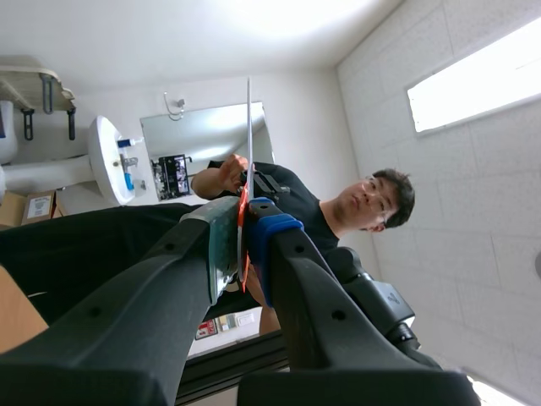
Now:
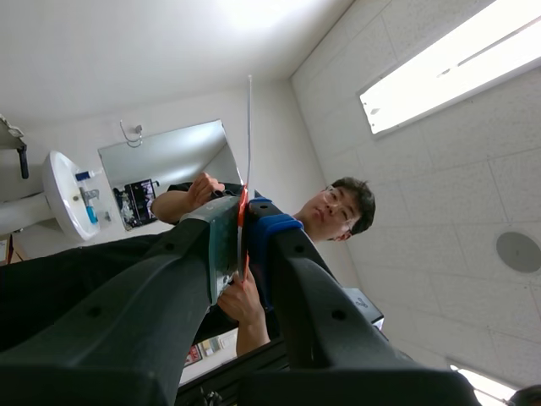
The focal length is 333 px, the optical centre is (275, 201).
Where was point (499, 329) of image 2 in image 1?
[525, 348]
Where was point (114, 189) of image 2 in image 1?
[151, 159]
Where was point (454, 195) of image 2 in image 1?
[495, 204]
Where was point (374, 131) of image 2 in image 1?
[418, 129]
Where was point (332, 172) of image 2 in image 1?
[368, 166]
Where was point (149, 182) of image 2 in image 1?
[182, 157]
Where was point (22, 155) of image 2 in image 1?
[71, 117]
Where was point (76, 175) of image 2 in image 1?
[118, 142]
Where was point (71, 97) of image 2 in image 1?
[121, 65]
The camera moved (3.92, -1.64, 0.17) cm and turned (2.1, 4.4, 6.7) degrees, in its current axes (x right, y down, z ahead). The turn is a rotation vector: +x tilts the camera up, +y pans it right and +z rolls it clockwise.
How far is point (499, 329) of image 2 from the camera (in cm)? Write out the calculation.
Match in image 1: (525, 348)
Lens distortion: small
Corrected for the turn = (525, 348) rotated by (-2.1, -4.4, -6.7) degrees = (506, 327)
Parallax in x = 506 − 499 = 7 px, too small to triangulate
Depth by eye ≈ 175.1 cm
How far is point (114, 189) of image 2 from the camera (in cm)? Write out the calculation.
Match in image 1: (151, 159)
Lens distortion: small
Corrected for the turn = (151, 159) rotated by (-2.1, -4.4, -6.7) degrees = (118, 187)
Parallax in x = 118 − 114 = 4 px, too small to triangulate
Depth by eye ≈ 240.2 cm
